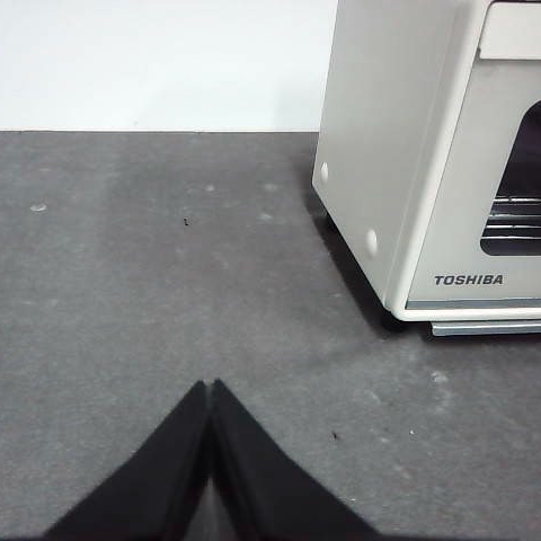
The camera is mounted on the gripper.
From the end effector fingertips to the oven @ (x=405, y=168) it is 8.5 inches.
